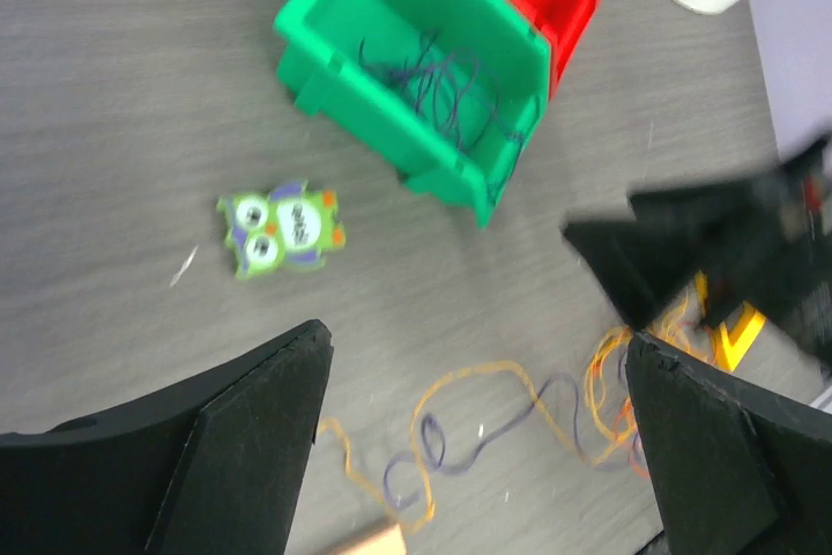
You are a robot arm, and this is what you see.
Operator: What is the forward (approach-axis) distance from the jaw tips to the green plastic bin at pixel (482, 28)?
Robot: 273 millimeters
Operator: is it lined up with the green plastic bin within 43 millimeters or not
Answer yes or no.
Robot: yes
